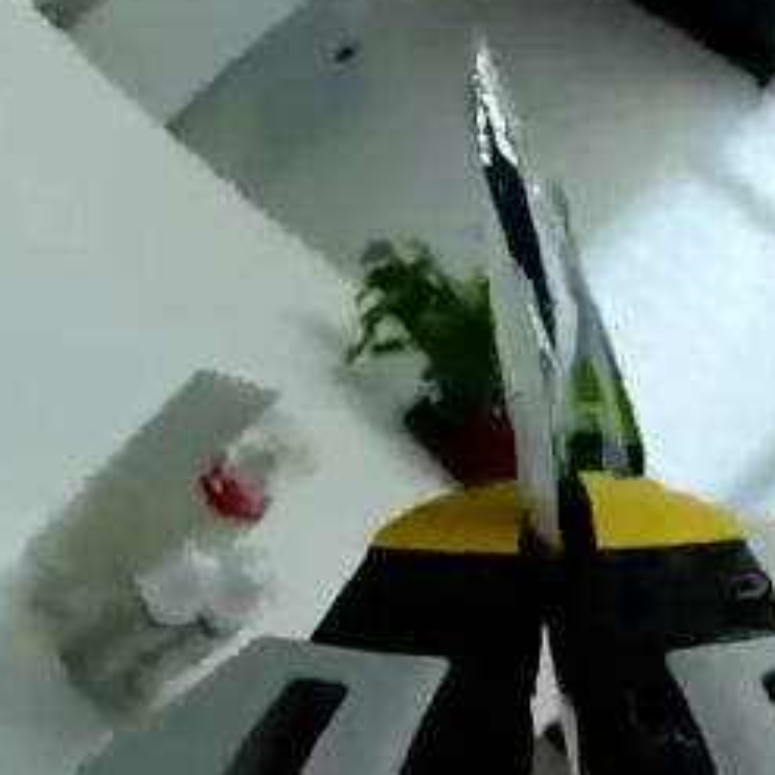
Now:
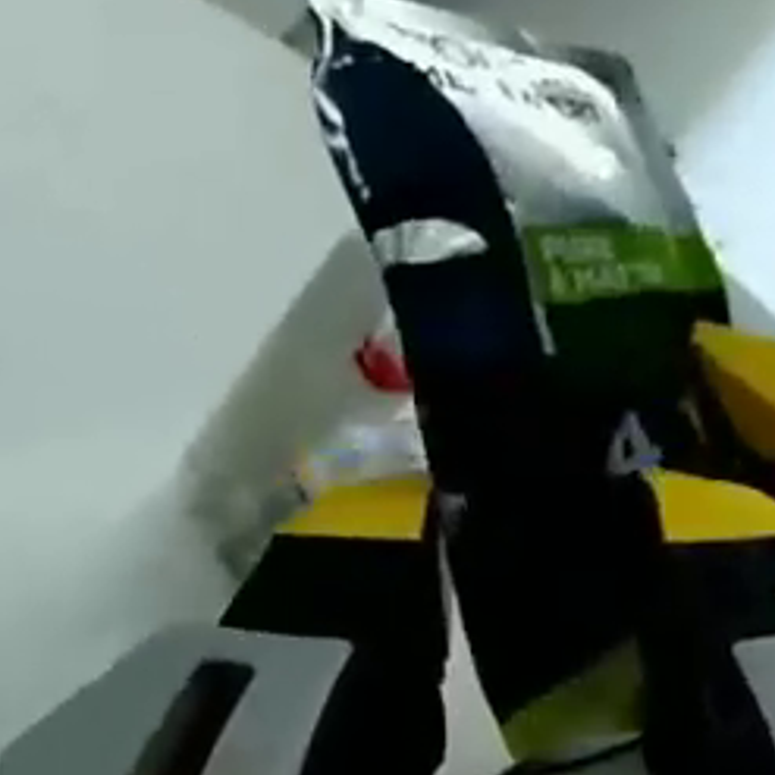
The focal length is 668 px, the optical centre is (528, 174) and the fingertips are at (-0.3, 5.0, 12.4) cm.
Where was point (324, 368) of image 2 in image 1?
[171, 487]
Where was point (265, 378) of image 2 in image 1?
[114, 485]
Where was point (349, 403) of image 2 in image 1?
[192, 524]
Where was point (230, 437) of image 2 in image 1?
[74, 537]
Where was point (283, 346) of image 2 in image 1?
[136, 458]
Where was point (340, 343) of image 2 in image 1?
[190, 465]
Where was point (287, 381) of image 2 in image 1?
[135, 493]
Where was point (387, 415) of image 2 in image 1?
[227, 541]
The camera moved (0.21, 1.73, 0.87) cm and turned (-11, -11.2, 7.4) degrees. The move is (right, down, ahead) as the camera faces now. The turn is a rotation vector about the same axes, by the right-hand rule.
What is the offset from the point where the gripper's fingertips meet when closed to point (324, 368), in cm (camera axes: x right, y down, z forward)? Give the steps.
In image 1: (171, 487)
Lens distortion: too large to triangulate
Depth ≈ 28.3 cm
Right of the camera ≈ -9.2 cm
Down from the camera ≈ 8.8 cm
Offset = (right, down, depth) - fingertips = (-9.2, 8.8, 28.3) - (-0.3, 5.0, 12.4) = (-8.9, 3.8, 15.9) cm
Between the fingers? no
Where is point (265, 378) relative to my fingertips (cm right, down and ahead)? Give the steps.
In image 1: (114, 485)
Lens distortion: too large to triangulate
Depth ≈ 26.2 cm
Right of the camera ≈ -11.3 cm
Down from the camera ≈ 8.7 cm
Offset = (right, down, depth) - fingertips = (-11.3, 8.7, 26.2) - (-0.3, 5.0, 12.4) = (-11.0, 3.7, 13.8) cm
Between the fingers? no
